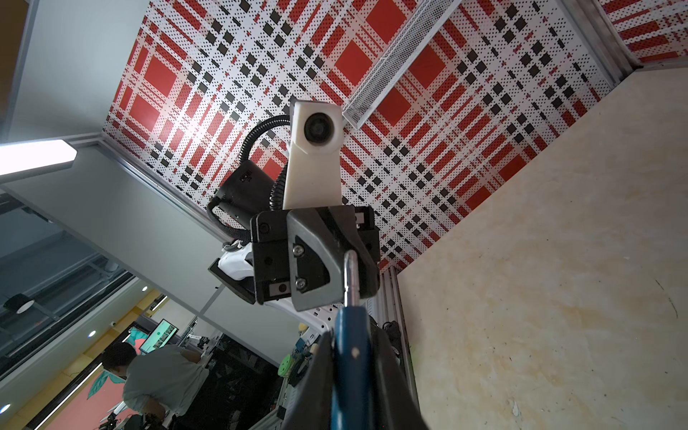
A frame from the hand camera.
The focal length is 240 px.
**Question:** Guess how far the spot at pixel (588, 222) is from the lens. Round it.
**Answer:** That's 0.40 m.

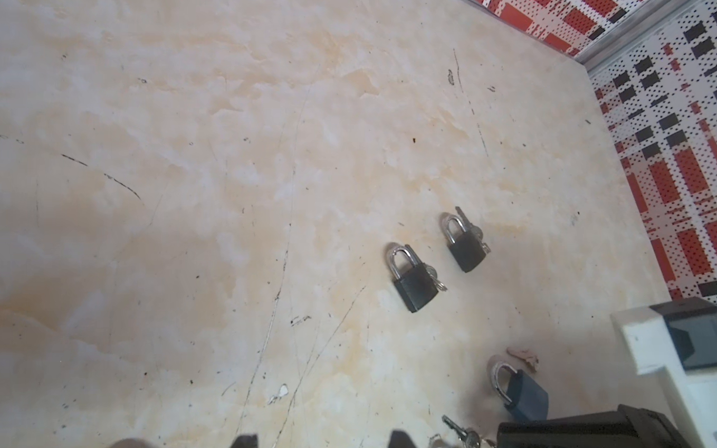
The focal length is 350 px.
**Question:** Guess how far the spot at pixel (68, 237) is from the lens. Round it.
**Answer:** That's 0.18 m.

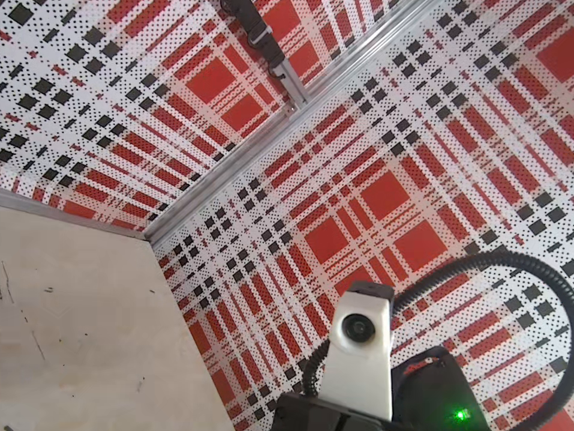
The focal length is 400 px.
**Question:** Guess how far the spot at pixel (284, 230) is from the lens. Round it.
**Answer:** That's 0.86 m.

